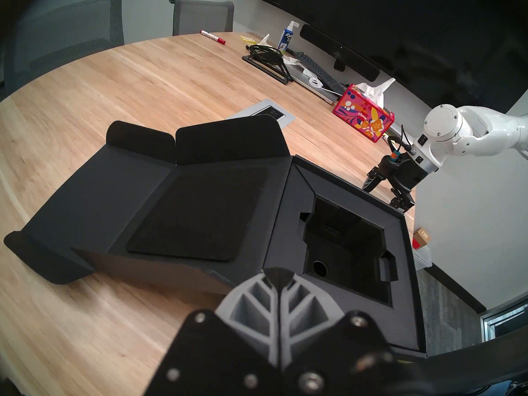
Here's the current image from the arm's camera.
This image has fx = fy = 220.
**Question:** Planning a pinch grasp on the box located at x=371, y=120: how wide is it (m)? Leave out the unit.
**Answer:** 0.118

